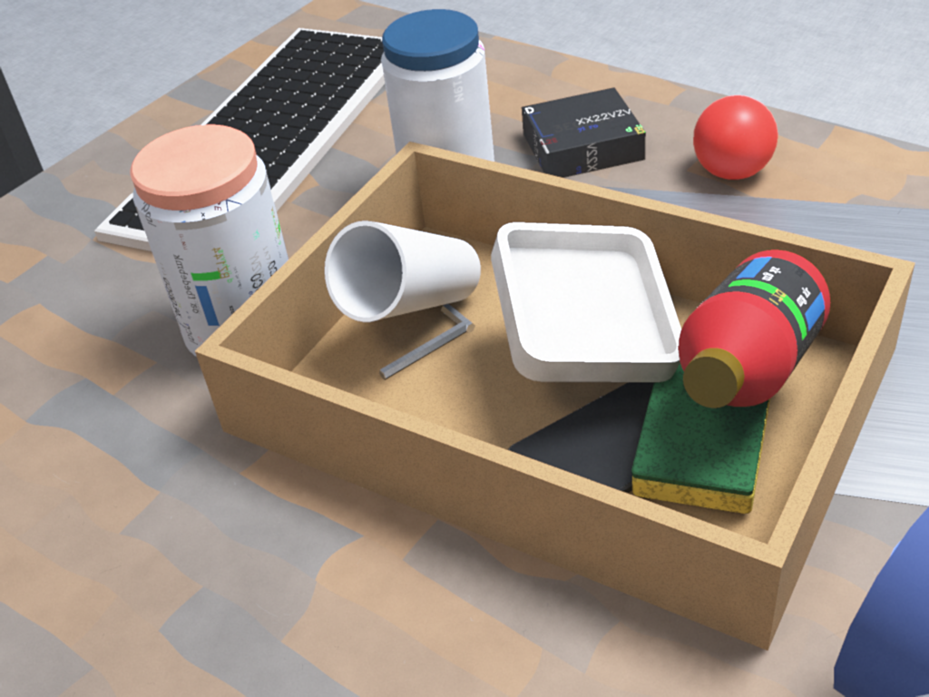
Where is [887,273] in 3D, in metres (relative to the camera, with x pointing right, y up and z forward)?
(0.269, 0.048, 0.711)

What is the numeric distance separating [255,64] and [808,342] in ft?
2.293

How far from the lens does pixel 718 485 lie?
2.127ft

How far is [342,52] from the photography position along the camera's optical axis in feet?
3.634

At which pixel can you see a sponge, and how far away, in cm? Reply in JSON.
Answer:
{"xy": [699, 450], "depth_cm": 66.8}

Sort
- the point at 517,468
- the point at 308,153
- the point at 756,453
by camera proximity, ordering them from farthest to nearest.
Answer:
the point at 308,153 > the point at 756,453 > the point at 517,468

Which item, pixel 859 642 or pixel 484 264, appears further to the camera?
pixel 484 264

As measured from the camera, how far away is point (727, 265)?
77.3 centimetres

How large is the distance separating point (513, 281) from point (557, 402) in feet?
0.308

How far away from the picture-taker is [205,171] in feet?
2.366

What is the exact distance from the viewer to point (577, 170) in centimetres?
94.1

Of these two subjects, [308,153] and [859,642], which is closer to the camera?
[859,642]

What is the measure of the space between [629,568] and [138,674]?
0.924 feet

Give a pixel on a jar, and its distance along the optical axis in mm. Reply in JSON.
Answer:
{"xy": [207, 223], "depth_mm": 720}

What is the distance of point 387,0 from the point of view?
3.005 metres

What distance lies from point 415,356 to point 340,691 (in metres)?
0.255

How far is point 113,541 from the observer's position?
702 millimetres

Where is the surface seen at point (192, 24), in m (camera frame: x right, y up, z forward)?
(-0.732, 0.874, 3.013)

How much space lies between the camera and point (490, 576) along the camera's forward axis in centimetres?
65.5
